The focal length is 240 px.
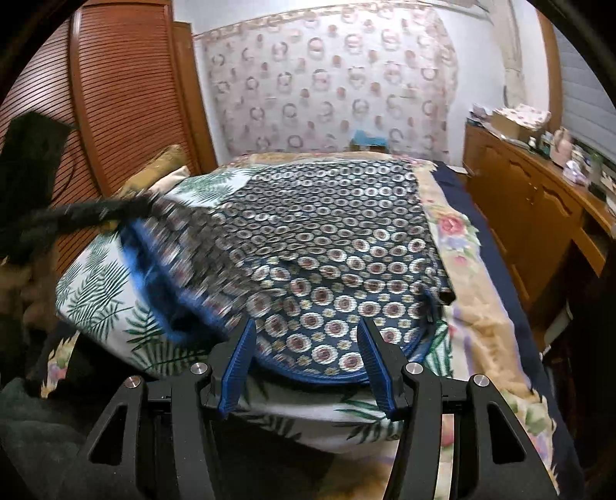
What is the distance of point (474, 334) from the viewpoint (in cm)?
39.1

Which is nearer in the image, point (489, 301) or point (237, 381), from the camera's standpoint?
point (237, 381)

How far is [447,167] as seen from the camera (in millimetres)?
1199

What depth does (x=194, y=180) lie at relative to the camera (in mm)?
497

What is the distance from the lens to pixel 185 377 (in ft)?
0.22

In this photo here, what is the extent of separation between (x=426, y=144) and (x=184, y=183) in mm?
1990

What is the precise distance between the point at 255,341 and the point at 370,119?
7.059 feet

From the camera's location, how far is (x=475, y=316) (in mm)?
424

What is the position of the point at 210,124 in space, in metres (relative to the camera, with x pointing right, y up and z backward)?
(-1.014, 1.444, -2.070)

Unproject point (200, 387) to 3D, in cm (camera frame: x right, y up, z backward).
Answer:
(-3.5, -4.2, -6.6)

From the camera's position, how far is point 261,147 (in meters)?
2.16

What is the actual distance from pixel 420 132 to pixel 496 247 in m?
1.55

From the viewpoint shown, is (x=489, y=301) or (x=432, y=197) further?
(x=432, y=197)

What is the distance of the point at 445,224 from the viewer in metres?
0.71

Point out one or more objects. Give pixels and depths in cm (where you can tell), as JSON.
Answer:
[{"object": "blue-piped hem", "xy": [320, 379]}, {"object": "floral blanket", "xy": [474, 300], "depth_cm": 45.9}]

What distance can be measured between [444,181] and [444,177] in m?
0.07

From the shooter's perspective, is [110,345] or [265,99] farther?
[265,99]

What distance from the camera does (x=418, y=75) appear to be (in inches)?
52.97
